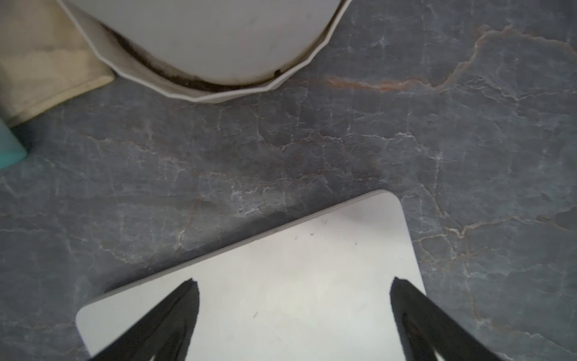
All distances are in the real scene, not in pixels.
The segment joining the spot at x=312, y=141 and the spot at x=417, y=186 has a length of 0.08 meters.
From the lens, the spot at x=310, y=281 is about 0.13 meters away.
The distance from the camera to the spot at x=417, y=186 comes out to 0.14 meters.
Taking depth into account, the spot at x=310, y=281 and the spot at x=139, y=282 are 0.11 meters apart.
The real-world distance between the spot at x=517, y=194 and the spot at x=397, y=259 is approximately 0.09 meters.
